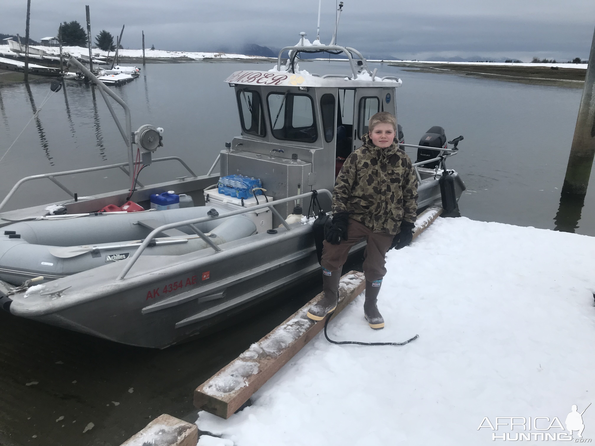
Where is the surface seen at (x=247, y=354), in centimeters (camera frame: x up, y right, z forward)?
(-90, -35, 293)

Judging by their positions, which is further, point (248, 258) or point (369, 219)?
point (248, 258)

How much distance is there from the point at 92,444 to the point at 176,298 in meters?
1.18

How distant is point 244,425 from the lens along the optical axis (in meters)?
2.49

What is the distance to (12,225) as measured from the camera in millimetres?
4012

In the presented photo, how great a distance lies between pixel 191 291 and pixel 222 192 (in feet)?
6.26

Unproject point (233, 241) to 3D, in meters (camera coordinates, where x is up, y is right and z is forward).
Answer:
(-0.18, -0.62, 4.11)

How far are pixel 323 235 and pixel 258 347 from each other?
1.75 m

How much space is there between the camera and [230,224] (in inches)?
174

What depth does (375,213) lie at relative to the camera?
10.6 feet

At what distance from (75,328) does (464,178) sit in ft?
35.5

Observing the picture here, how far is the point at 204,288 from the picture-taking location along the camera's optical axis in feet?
12.3

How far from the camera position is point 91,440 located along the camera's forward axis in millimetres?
3072

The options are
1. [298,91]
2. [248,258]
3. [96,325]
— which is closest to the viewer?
[96,325]

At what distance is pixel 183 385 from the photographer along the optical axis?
3650 millimetres

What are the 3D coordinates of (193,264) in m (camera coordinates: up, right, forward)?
(-0.35, -0.88, 3.59)

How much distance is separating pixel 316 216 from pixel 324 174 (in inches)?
26.8

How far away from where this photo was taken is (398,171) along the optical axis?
10.4 feet

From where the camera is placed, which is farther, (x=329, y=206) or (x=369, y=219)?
(x=329, y=206)

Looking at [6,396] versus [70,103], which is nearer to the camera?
[6,396]

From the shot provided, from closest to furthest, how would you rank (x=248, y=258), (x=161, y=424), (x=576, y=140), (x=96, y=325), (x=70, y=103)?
1. (x=161, y=424)
2. (x=96, y=325)
3. (x=248, y=258)
4. (x=576, y=140)
5. (x=70, y=103)

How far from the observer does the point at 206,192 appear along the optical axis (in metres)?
5.45

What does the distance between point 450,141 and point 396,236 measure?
4.38 m
